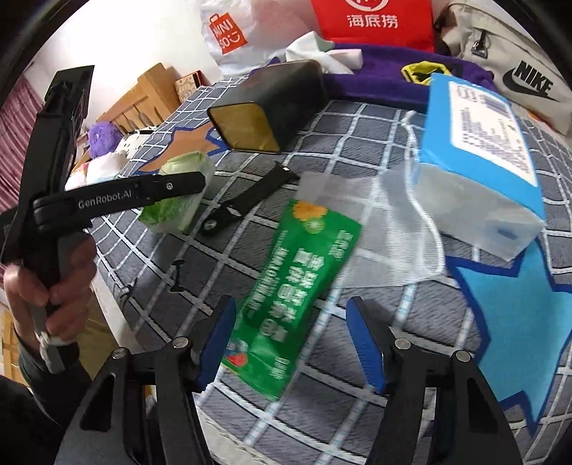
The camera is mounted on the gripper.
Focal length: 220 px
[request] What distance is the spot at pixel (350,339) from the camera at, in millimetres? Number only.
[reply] 113
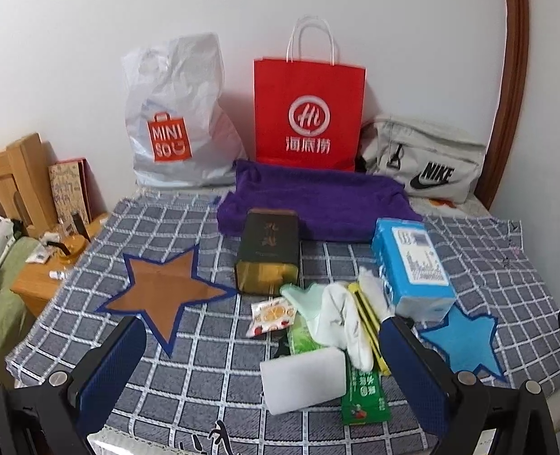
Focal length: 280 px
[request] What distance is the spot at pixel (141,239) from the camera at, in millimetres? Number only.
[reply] 441
